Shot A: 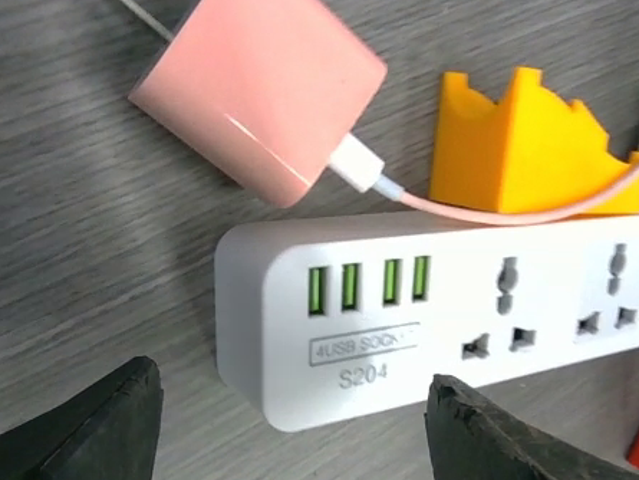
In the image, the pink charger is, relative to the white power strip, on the left.
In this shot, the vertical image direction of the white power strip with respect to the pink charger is down.
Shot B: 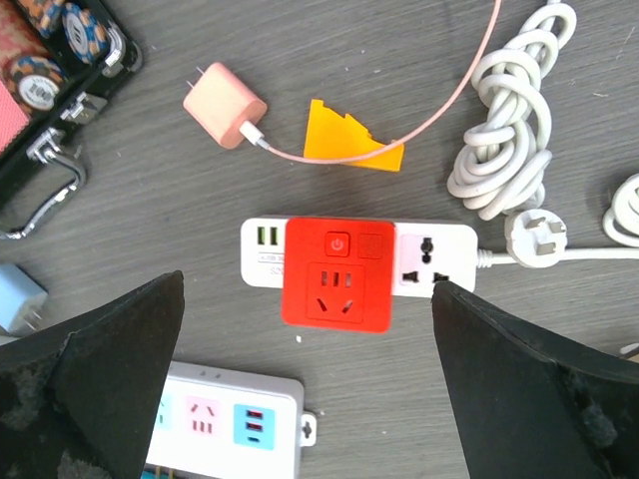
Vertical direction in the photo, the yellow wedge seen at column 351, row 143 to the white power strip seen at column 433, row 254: down.
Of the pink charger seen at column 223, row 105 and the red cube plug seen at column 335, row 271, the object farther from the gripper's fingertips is the pink charger.
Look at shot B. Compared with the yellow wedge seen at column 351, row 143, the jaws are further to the left in the image.
